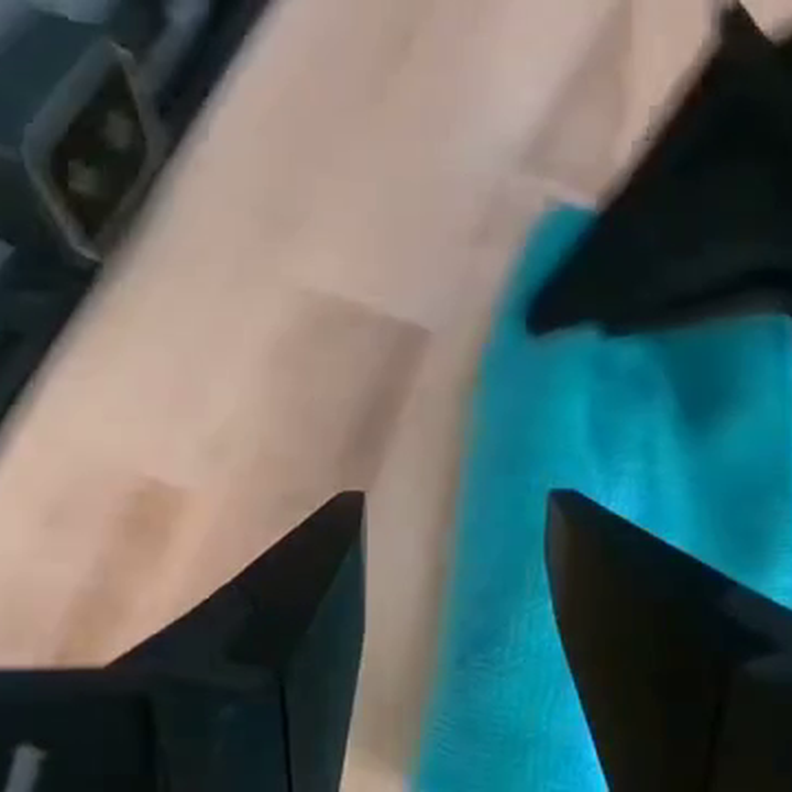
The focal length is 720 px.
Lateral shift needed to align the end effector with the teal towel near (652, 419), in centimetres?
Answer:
right: 6.2
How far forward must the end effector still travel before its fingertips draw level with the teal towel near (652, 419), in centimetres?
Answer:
8.9
